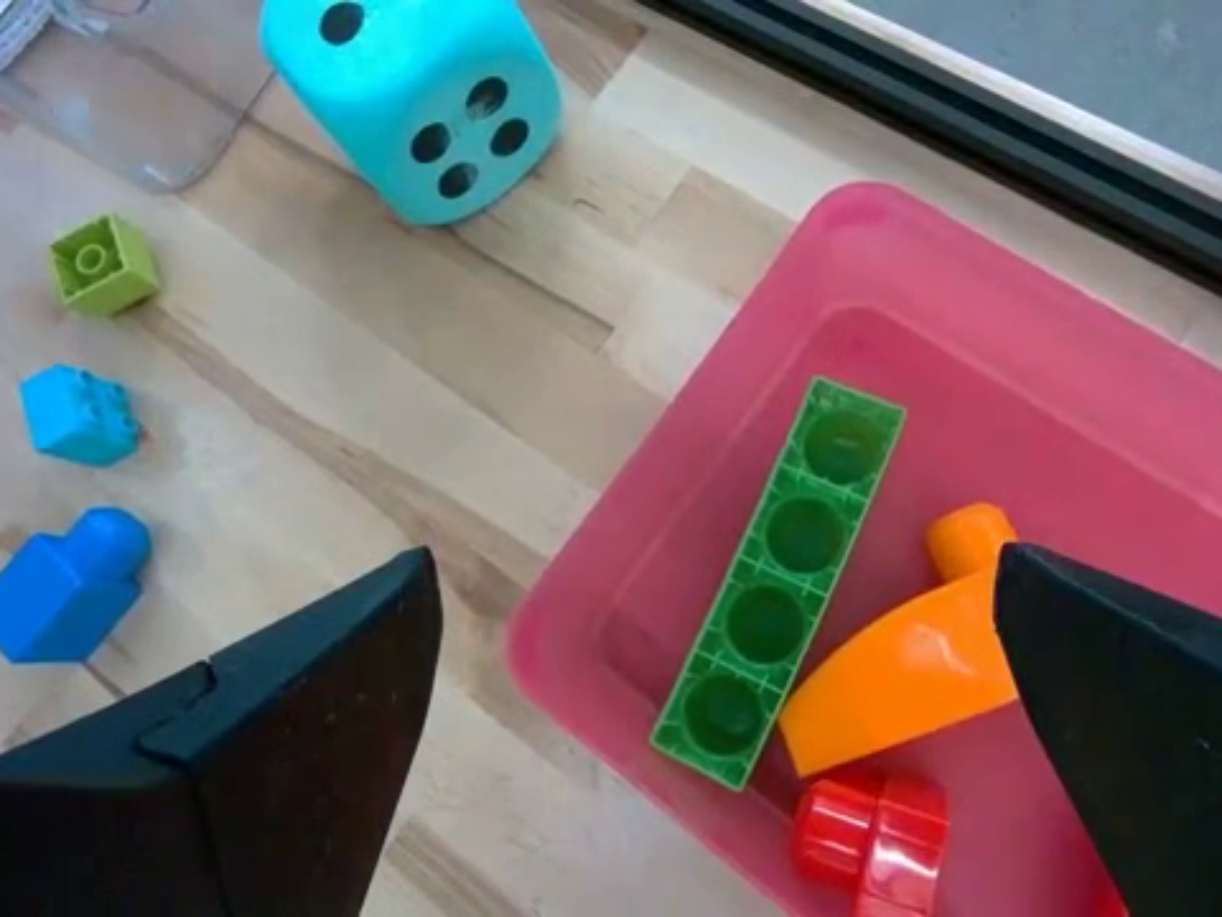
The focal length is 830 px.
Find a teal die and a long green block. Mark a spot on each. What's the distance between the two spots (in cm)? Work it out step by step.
Teal die: at (418, 75), depth ≈ 27.3 cm
Long green block: at (734, 683), depth ≈ 25.2 cm
Difference in the image plane ≈ 22.1 cm
Depth difference = 27.3 - 25.2 = 2.1 cm
Total distance = √(difference in the image plane² + depth difference²) = √(22.1² + 2.1²) = 22.2 cm
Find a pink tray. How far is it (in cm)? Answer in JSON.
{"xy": [1154, 469], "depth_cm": 28.2}
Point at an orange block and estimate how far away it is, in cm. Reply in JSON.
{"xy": [915, 676], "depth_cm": 24.5}
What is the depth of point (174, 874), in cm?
5.6
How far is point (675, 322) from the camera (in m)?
0.322
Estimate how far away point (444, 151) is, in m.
0.302
